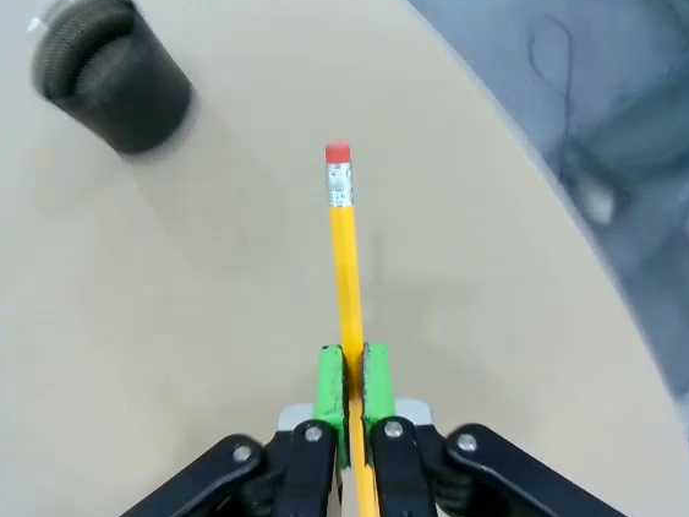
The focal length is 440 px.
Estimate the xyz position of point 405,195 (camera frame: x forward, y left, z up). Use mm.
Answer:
(299, -42, 43)

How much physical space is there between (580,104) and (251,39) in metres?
1.283

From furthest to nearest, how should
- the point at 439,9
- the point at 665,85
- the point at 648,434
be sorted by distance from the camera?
the point at 439,9, the point at 665,85, the point at 648,434

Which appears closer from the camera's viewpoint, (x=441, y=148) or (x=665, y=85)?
(x=441, y=148)

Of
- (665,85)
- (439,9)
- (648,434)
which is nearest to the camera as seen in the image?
(648,434)

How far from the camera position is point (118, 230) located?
0.987 feet

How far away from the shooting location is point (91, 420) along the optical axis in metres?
0.284

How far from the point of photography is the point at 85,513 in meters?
0.273

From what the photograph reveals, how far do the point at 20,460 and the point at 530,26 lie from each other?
1639 millimetres

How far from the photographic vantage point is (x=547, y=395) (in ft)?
0.922

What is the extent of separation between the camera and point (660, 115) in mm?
742

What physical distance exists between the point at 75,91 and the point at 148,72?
7.3cm

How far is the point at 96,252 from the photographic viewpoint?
11.79 inches

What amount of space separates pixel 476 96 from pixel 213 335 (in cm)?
25.5

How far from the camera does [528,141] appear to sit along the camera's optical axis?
1.225 meters

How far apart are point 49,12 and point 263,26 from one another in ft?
0.778

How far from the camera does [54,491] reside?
276mm

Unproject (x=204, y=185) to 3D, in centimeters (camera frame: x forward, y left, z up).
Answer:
(30.3, 9.9, 5.2)

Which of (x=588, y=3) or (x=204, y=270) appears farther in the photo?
(x=588, y=3)

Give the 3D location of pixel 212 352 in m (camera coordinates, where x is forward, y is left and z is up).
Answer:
(0.289, 0.090, -0.063)

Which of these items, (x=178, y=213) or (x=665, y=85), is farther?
(x=665, y=85)

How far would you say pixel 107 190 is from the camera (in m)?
0.305

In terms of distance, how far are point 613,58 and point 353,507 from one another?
1.622 meters
